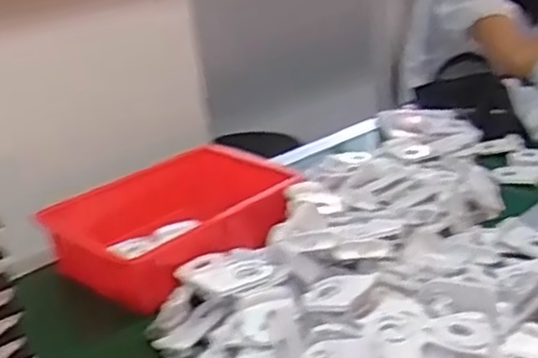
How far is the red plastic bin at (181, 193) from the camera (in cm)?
95.5
